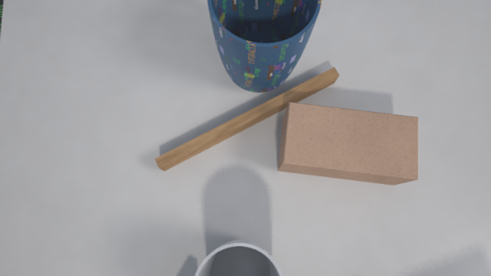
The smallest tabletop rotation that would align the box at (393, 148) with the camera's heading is 84°.
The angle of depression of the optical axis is 76°.
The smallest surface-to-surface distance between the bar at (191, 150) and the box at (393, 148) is 0.3 inches.
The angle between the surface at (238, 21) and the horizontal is 83°.
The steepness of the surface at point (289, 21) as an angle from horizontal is 85°.
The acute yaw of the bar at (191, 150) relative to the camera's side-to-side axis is 28°.
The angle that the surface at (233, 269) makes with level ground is 0°.
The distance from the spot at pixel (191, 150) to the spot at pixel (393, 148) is 6.8 inches.
